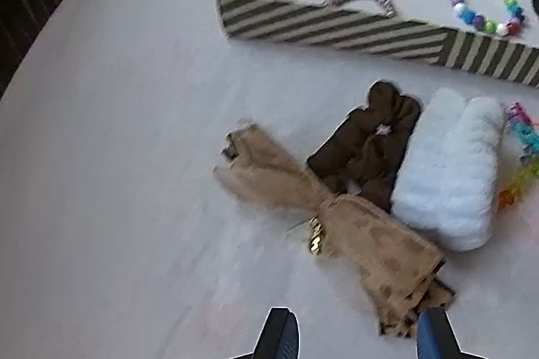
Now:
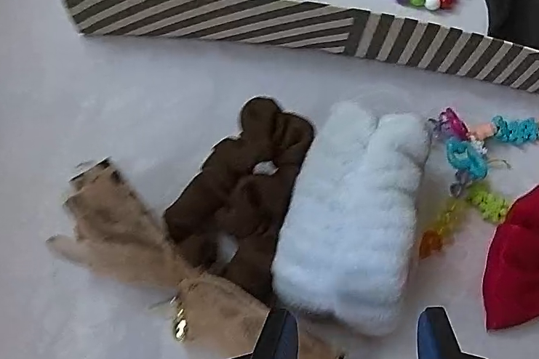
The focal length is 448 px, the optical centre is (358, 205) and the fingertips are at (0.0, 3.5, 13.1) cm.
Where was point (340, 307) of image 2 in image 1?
[444, 220]
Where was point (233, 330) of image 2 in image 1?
[364, 236]
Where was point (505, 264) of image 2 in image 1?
out of view
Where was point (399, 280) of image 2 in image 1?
[488, 202]
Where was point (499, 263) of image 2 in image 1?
out of view
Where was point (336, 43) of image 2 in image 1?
[432, 55]
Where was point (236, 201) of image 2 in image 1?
[364, 153]
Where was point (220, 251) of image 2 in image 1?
[349, 190]
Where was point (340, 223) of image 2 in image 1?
[444, 163]
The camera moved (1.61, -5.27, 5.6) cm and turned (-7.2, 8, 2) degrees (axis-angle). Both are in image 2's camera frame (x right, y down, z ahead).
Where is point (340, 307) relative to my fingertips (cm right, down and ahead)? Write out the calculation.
Match in image 1: (444, 220)
Lens distortion: small
Without the rotation = (444, 220) rotated by (7.2, -8, -2) degrees = (380, 162)
Disparity in y = 162 − 307 = -145 px
Pixels from centre = 162 − 205 = -43 px
Depth = (focal length × move down − pixels from centre × move ahead) / disparity = (448 × (-5.27) − (-43) × 5.6) / (-145) = (-2360.96 − (-240.8)) / (-145) = -2120.16 / (-145) = 14.6 cm
Right of the camera = (x − centre x) × depth / focal length = (340 − 358) × 14.6 / 448 = -0.6 cm
Down from the camera = (y − centre y) × depth / focal length = (307 − 205) × 14.6 / 448 = 3.3 cm
From the fingertips = (right, down, depth) − fingertips = (-0.6, 3.3, 14.6) − (0.0, 3.5, 13.1) = (-0.6, -0.2, 1.5) cm
Between the fingers? no
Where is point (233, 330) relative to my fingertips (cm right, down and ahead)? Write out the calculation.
Match in image 1: (364, 236)
Lens distortion: small
Without the rotation = (364, 236) rotated by (7.2, -8, -2) degrees = (301, 180)
Disparity in y = 180 − 330 = -150 px
Pixels from centre = 180 − 205 = -25 px
Depth = (focal length × move down − pixels from centre × move ahead) / disparity = (448 × (-5.27) − (-25) × 5.6) / (-150) = (-2360.96 − (-140)) / (-150) = -2220.96 / (-150) = 14.8 cm
Right of the camera ≈ -4.4 cm
Down from the camera ≈ 4.4 cm
From the fingertips = (right, down, depth) − fingertips = (-4.4, 4.4, 14.8) − (0.0, 3.5, 13.1) = (-4.4, 0.9, 1.7) cm
Between the fingers? no
